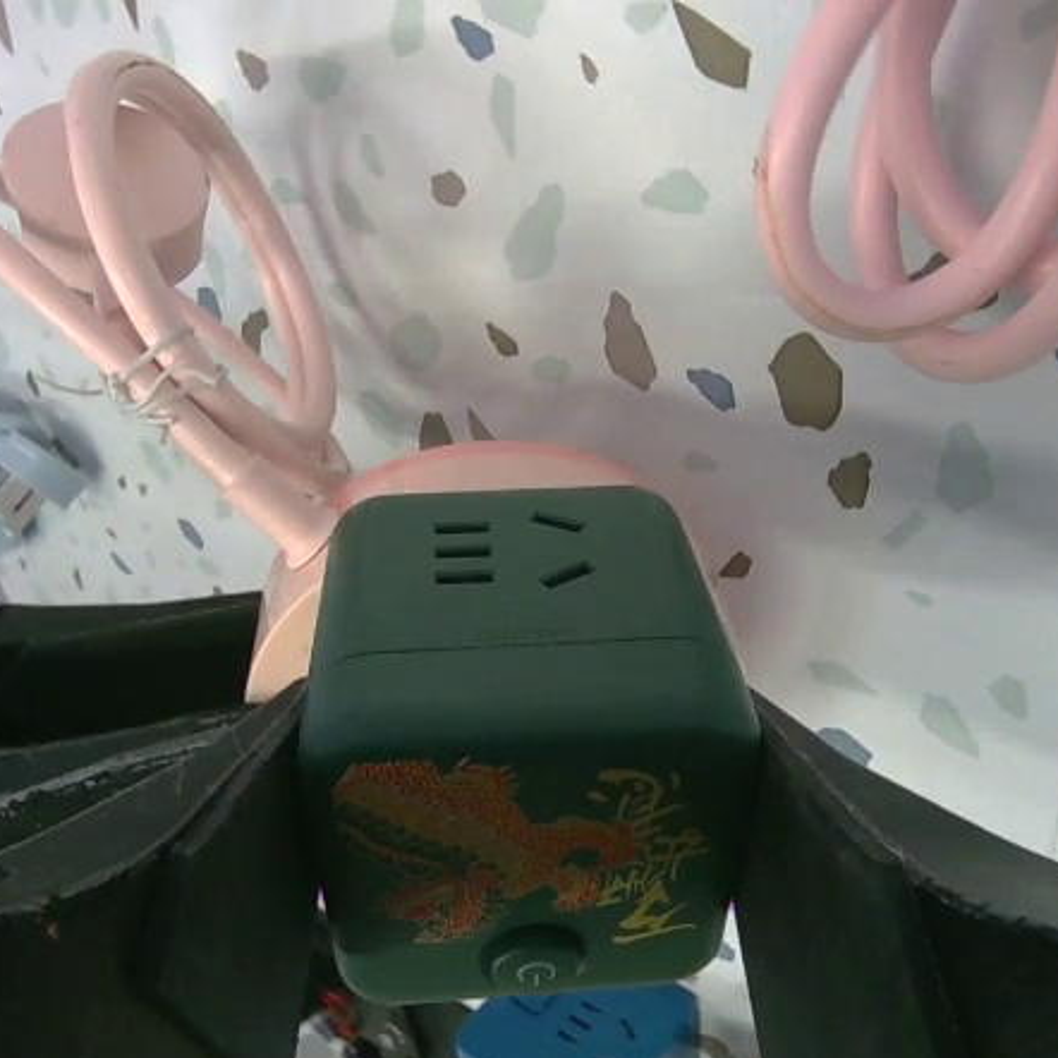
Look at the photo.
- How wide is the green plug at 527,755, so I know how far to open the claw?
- Approx. 55 mm.
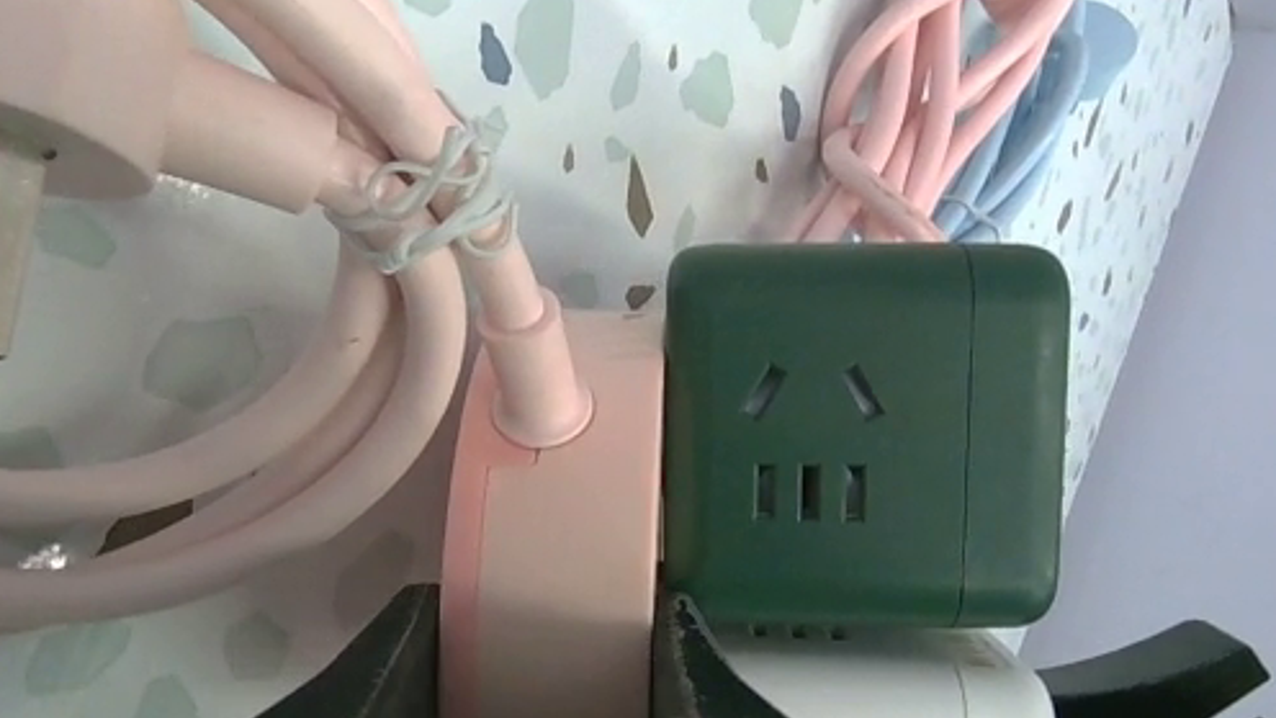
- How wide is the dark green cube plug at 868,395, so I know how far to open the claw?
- Approx. 56 mm.
